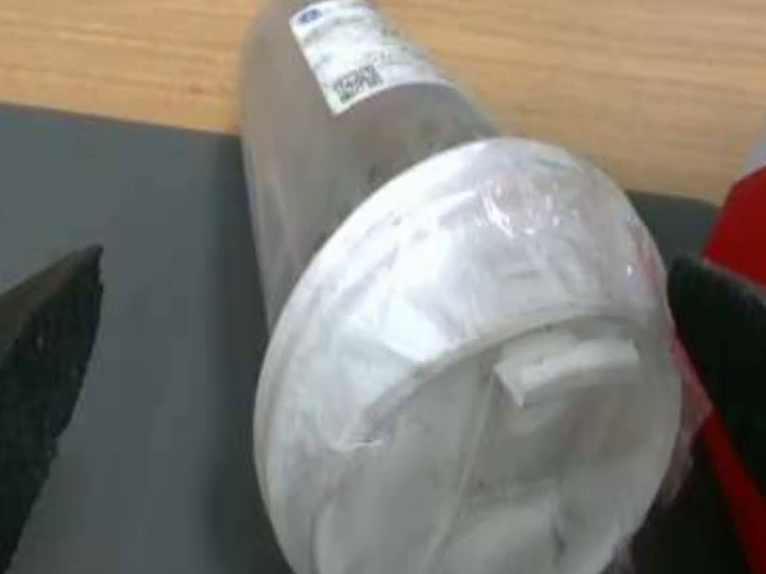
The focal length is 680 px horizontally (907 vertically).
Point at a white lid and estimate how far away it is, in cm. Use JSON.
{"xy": [466, 425], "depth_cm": 11.6}
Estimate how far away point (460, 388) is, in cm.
11.2
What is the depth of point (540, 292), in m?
0.108
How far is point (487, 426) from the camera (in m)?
0.117
